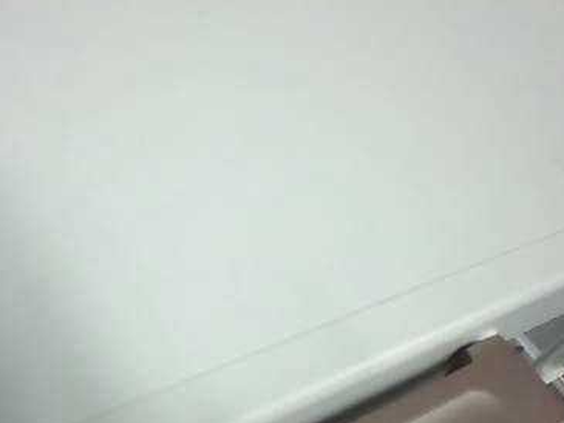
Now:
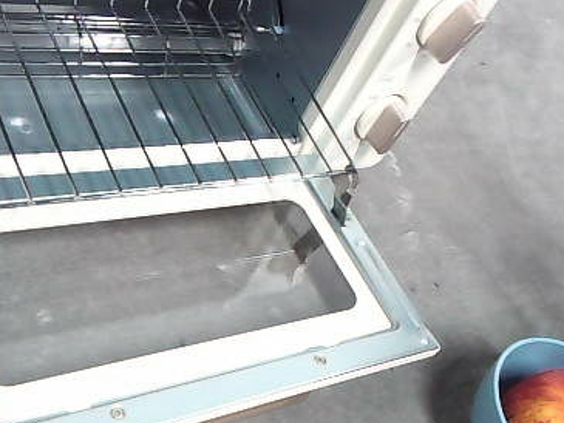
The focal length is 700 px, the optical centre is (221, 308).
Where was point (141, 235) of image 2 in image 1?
out of view
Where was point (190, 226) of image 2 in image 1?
out of view
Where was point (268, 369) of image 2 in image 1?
out of view
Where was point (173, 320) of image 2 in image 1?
out of view
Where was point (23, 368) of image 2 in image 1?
out of view
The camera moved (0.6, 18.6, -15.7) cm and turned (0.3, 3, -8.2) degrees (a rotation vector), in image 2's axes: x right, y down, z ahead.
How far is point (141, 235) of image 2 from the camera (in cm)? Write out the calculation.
Match in image 1: out of view, so can't triangulate
Depth by eye: about 44.9 cm
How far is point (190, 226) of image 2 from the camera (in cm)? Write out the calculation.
Match in image 1: out of view, so can't triangulate
Depth by eye: about 46.8 cm
